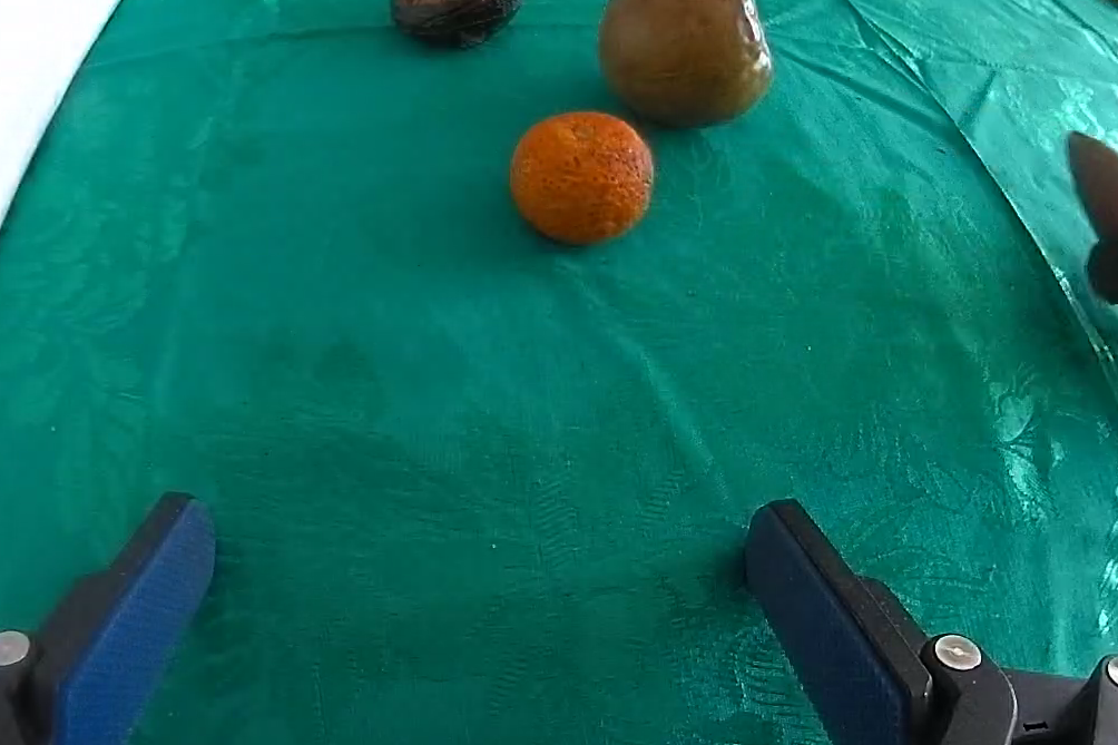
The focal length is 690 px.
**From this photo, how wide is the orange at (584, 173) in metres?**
0.031 metres

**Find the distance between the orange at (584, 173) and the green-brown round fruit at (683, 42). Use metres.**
0.050 metres

